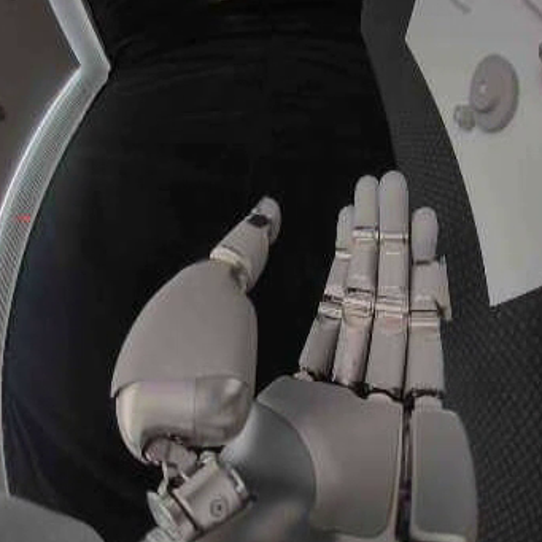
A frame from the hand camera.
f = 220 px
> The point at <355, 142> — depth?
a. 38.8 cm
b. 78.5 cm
b. 78.5 cm
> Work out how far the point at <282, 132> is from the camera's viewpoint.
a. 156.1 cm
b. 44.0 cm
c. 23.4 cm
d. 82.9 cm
d. 82.9 cm
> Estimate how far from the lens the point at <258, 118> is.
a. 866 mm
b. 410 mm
a. 866 mm
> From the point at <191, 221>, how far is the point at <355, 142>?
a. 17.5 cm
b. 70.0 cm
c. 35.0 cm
b. 70.0 cm
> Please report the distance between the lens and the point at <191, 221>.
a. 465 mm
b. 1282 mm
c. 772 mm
c. 772 mm
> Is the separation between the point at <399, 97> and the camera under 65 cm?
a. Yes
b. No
a. Yes
